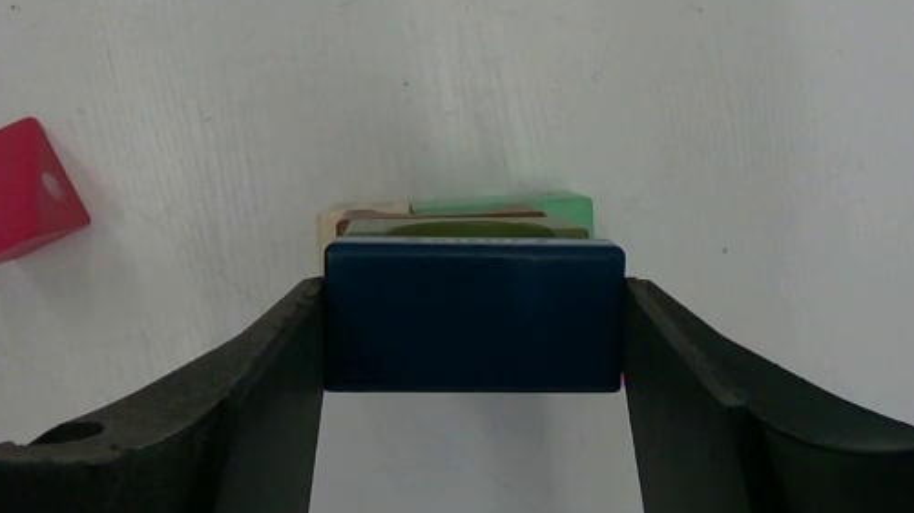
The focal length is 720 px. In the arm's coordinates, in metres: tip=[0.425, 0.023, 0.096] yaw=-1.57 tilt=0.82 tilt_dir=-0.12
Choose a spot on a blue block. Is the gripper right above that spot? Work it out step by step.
Blue block: at (427, 313)
Spot straight below the gripper: (482, 278)
Offset right in the picture: about -0.012 m
Offset up in the picture: about -0.005 m
Picture right, in the arm's axes = (cos(yaw), sin(yaw)) = (cos(-1.57), sin(-1.57)) = (0.001, -1.000)
Picture up, in the arm's axes = (-sin(yaw), cos(yaw)) = (1.000, 0.001)
Move = offset right * picture right + offset up * picture up = -0.012 * (0.001, -1.000) + (-0.005) * (1.000, 0.001) = (-0.005, 0.012) m
Target = tip + move = (0.425, 0.023) + (-0.005, 0.012) = (0.420, 0.035) m
Distance to move = sqrt((-0.005)^2 + 0.012^2) = 0.013 m
Lined up (within 0.02 m)? 0.013 < 0.02, so yes
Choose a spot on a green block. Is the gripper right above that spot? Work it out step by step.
Green block: at (577, 203)
Spot straight below the gripper: (482, 278)
Offset right in the picture: about 0.041 m
Offset up in the picture: about 0.008 m
Picture right, in the arm's axes = (cos(yaw), sin(yaw)) = (cos(-1.57), sin(-1.57)) = (0.001, -1.000)
Picture up, in the arm's axes = (-sin(yaw), cos(yaw)) = (1.000, 0.001)
Move = offset right * picture right + offset up * picture up = 0.041 * (0.001, -1.000) + 0.008 * (1.000, 0.001) = (0.008, -0.041) m
Target = tip + move = (0.425, 0.023) + (0.008, -0.041) = (0.433, -0.018) m
Distance to move = sqrt(0.008^2 + (-0.041)^2) = 0.042 m
Lined up (within 0.02 m)? 0.042 >= 0.02, so no
